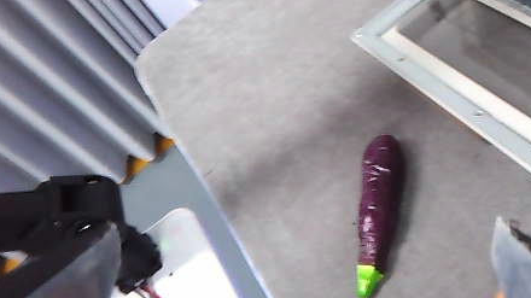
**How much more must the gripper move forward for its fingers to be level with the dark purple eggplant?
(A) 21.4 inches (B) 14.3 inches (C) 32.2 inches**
(B) 14.3 inches

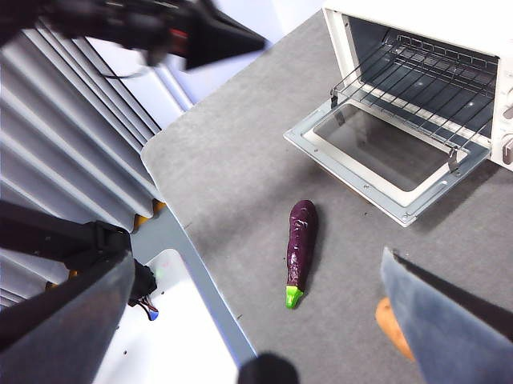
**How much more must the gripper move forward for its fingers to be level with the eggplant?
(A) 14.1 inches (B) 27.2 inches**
(A) 14.1 inches

